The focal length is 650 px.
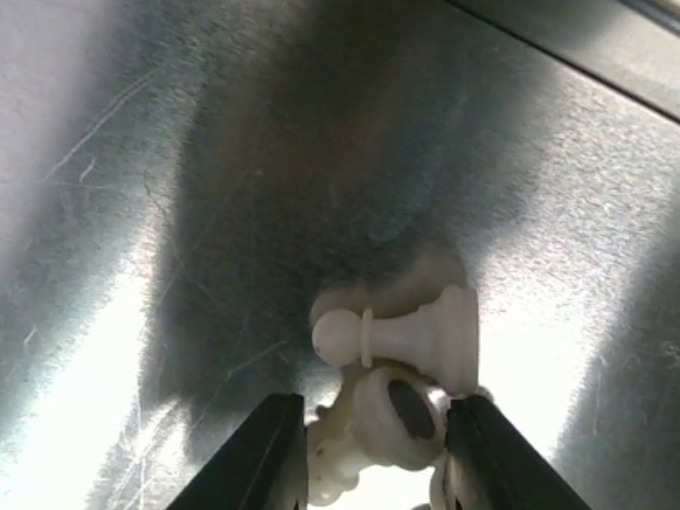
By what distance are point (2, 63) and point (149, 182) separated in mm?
26

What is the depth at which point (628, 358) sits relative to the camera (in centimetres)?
11.0

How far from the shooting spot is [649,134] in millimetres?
99

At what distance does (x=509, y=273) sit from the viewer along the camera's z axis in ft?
0.341

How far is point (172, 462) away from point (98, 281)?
0.033 metres

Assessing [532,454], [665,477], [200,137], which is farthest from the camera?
[665,477]

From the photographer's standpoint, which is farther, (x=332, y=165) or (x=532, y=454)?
(x=332, y=165)

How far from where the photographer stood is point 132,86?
94mm

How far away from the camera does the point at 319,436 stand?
106 millimetres

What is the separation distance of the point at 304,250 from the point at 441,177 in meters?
0.024

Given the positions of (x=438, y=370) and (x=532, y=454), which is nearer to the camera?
(x=532, y=454)

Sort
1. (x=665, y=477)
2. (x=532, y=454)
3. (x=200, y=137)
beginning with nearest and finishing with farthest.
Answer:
(x=532, y=454) < (x=200, y=137) < (x=665, y=477)

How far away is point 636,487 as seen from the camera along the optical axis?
0.117m

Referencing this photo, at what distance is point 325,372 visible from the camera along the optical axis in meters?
0.107

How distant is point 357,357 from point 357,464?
16mm

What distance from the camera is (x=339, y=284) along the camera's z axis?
0.338ft

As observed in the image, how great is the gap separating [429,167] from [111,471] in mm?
71

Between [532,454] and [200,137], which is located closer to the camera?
[532,454]

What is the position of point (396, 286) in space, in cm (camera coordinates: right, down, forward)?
(0.9, 0.5, 10.4)

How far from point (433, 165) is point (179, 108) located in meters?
0.039

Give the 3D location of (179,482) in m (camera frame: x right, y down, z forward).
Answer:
(-0.026, 0.037, 0.111)

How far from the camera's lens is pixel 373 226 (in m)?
0.101

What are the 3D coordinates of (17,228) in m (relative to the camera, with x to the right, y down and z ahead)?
(-0.048, -0.004, 0.098)
